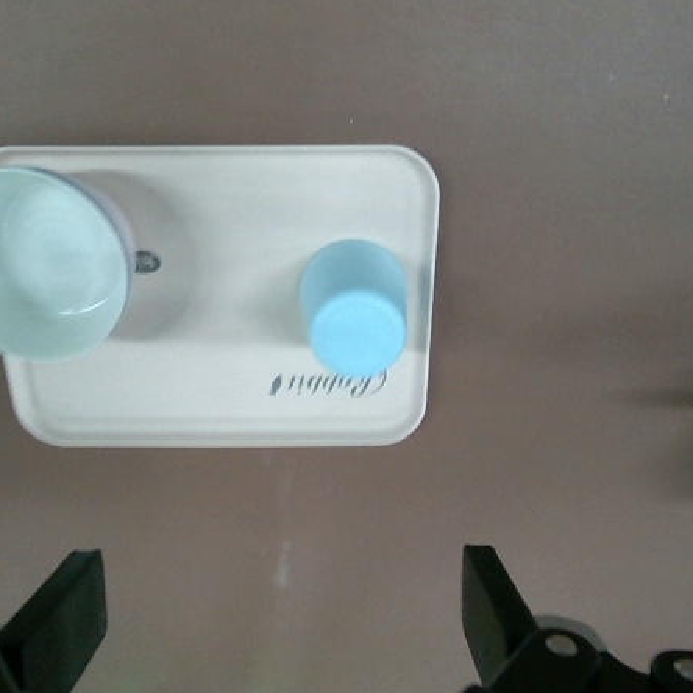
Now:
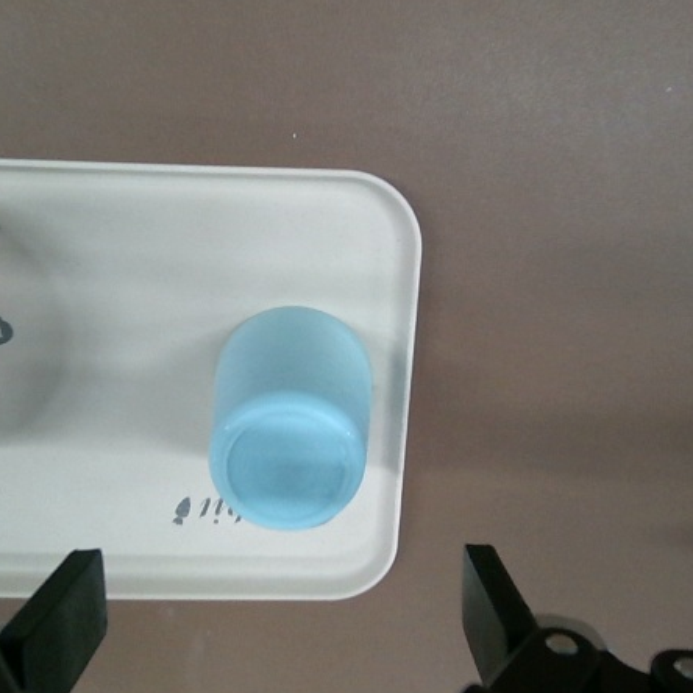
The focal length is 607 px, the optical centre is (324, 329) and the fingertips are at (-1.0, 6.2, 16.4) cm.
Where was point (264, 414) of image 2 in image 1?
[341, 305]
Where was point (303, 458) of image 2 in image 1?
[367, 329]
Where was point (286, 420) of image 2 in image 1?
[356, 308]
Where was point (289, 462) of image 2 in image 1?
[359, 332]
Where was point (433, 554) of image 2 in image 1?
[451, 414]
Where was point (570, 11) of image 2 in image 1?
[541, 27]
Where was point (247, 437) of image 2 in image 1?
[332, 320]
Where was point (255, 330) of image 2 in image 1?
[327, 255]
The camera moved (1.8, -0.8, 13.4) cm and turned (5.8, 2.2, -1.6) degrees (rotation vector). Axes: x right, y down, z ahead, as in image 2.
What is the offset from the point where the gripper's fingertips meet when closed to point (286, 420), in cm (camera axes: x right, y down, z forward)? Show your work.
Same point in image 1: (356, 308)
Lens distortion: small
With the camera's turn undone = (356, 308) rotated by (-5.8, -2.2, 1.6) degrees = (332, 370)
Disparity in y = 370 - 420 = -50 px
Pixels from centre = 370 - 329 = 41 px
Depth = (focal length * move down - pixels from centre * move ahead) / disparity = (607 * (-0.8) - 41 * 13.4) / (-50) = (-485.6 - 549.4) / (-50) = -1035 / (-50) = 20.7 cm
Right of the camera = (x - centre x) * depth / focal length = (286 - 324) * 20.7 / 607 = -1.3 cm
Down from the camera = (y - centre y) * depth / focal length = (420 - 329) * 20.7 / 607 = 3.1 cm
From the fingertips = (right, down, depth) - fingertips = (-1.3, 3.1, 20.7) - (-1.0, 6.2, 16.4) = (-0.3, -3.1, 4.3) cm
Would the fingertips close on that exact spot? no
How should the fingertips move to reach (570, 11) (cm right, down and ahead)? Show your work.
Same point in image 1: (541, 27)
Lens distortion: small
With the camera's turn undone = (541, 27) rotated by (-5.8, -2.2, 1.6) degrees = (514, 109)
Disparity in y = 109 - 11 = 98 px
Pixels from centre = 109 - 329 = -220 px
Depth = (focal length * move down - pixels from centre * move ahead) / disparity = (607 * (-0.8) - (-220) * 13.4) / 98 = (-485.6 - (-2948)) / 98 = 2462.4 / 98 = 25.1 cm
Right of the camera ≈ 10.3 cm
Down from the camera ≈ -13.3 cm
From the fingertips = (right, down, depth) - fingertips = (10.3, -13.3, 25.1) - (-1.0, 6.2, 16.4) = (11.3, -19.5, 8.7) cm
Would the fingertips close on that exact spot? no
